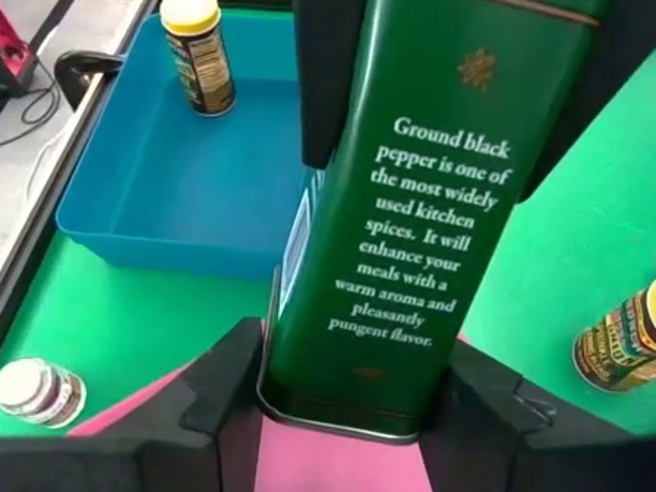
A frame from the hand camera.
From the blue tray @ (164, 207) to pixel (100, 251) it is 3.2in.
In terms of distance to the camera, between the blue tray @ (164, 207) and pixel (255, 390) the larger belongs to the blue tray @ (164, 207).
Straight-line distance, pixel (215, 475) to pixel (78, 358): 14.0in.
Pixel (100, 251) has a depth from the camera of 14.4in.
